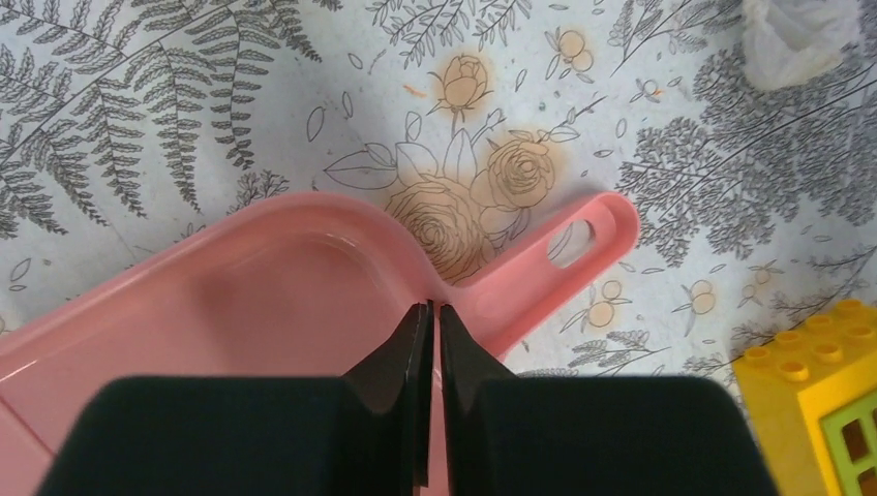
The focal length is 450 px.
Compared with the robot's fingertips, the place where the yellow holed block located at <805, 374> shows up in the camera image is lower.
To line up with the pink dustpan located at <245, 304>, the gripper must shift left.
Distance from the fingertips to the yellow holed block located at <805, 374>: 0.146 meters.
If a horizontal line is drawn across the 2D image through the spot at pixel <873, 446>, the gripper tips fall above it.
